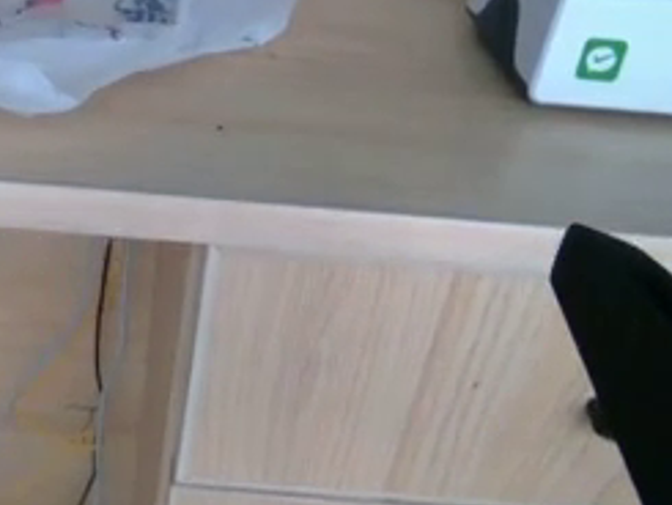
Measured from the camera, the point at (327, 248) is 329 millimetres away.
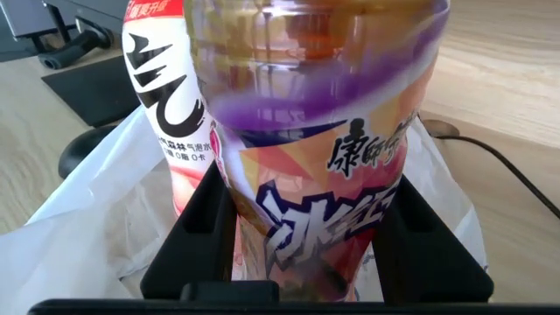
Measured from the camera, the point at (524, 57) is 299 millimetres away.
